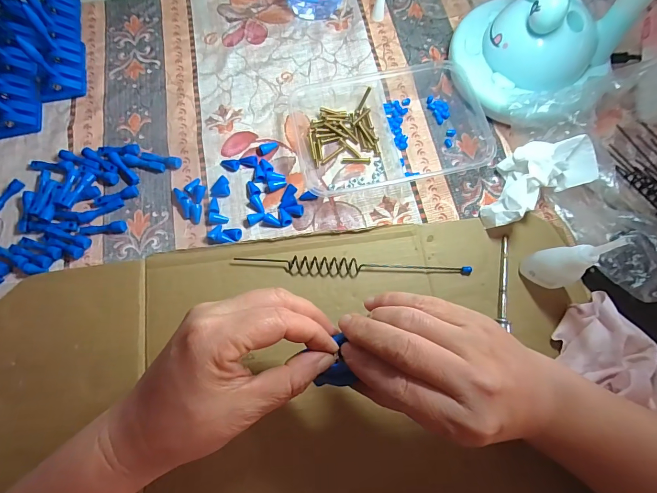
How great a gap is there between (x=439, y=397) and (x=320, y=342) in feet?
0.218

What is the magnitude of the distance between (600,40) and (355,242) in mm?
281

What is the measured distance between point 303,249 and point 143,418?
6.67 inches

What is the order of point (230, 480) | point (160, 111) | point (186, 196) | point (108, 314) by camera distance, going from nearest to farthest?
point (230, 480) → point (108, 314) → point (186, 196) → point (160, 111)

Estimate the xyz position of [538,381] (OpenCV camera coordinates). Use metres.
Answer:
(0.119, 0.077, 0.205)

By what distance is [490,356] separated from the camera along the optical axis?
0.186 m

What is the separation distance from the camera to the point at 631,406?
0.224 metres

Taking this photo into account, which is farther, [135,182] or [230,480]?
[135,182]

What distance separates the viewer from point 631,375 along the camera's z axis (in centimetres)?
25.7

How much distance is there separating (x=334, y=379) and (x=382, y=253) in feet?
0.387

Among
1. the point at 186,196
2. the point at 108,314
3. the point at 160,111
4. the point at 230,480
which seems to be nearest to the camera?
the point at 230,480

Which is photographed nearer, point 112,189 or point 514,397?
point 514,397

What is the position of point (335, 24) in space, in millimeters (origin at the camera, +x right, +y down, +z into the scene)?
(8, -245, 398)

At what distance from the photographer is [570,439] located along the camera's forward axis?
204 mm

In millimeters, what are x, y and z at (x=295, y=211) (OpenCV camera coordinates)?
(-29, -31, 318)

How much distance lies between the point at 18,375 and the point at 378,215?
0.317 m

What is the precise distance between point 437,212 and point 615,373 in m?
0.178

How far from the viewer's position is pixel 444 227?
0.316m

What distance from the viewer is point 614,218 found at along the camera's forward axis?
30.1 cm

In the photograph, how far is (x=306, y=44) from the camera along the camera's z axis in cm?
38.8

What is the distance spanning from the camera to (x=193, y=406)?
0.565 feet

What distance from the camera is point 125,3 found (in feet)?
1.354

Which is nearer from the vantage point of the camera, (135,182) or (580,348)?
(580,348)
